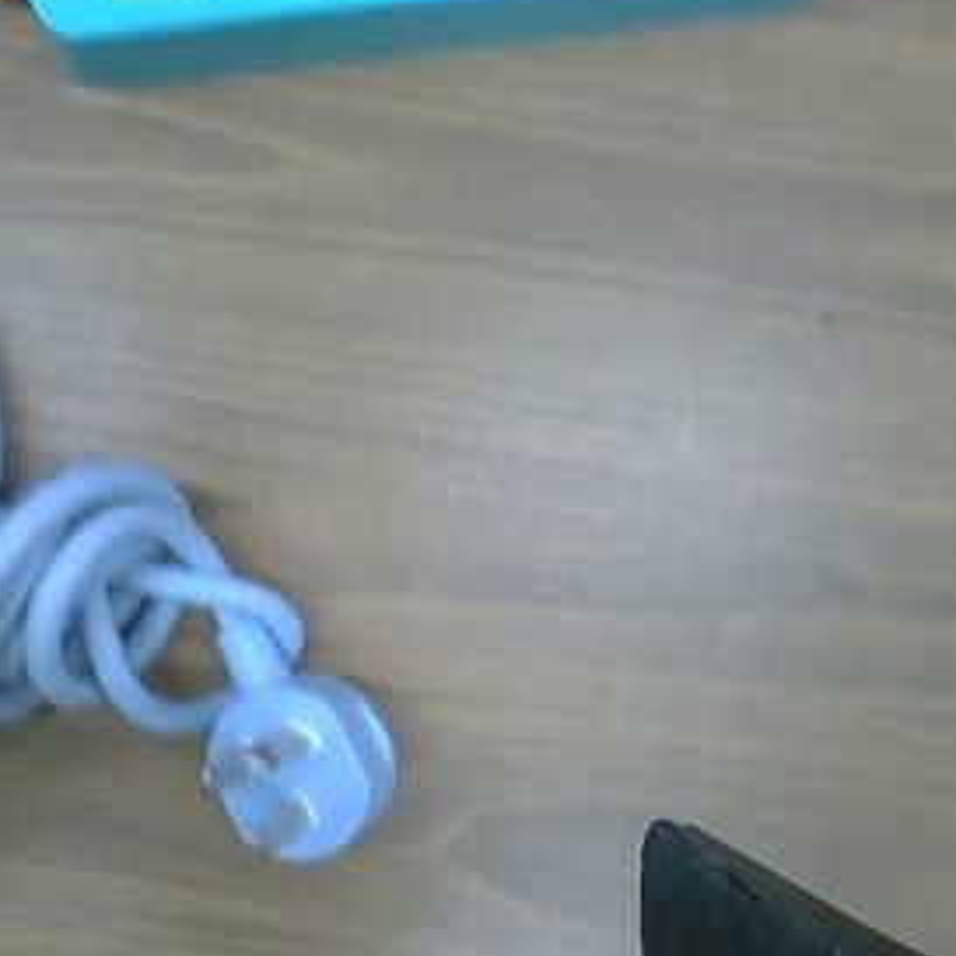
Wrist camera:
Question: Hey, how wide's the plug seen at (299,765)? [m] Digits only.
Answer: 0.036

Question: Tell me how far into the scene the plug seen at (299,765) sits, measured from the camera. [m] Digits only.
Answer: 0.276

